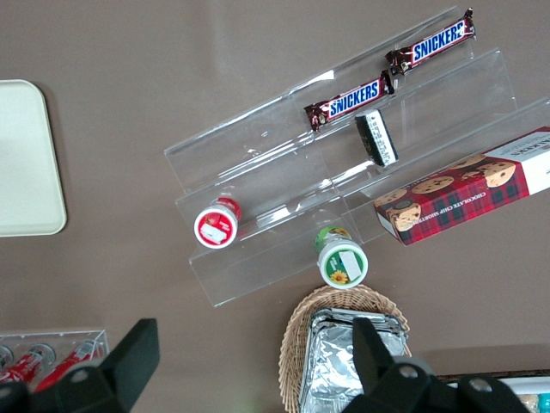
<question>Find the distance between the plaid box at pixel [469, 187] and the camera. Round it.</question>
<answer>36 centimeters.</answer>
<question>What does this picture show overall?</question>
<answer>A robot gripper's view of a brown-grey surface holding a clear tiered rack with snacks and small tubs, along with a cookie box, a basket, a white tray and a clear bin of red cans.</answer>
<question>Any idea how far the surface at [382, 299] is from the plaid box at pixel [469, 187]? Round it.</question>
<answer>29 centimeters.</answer>
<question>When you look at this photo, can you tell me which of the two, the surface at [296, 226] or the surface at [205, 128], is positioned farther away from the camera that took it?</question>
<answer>The surface at [205, 128].</answer>
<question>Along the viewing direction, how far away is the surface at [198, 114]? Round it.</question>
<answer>54 centimeters.</answer>
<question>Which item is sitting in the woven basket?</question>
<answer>A shiny silver foil package is in the woven basket.</answer>
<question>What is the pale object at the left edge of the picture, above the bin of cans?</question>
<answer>A white rounded tray or board</answer>
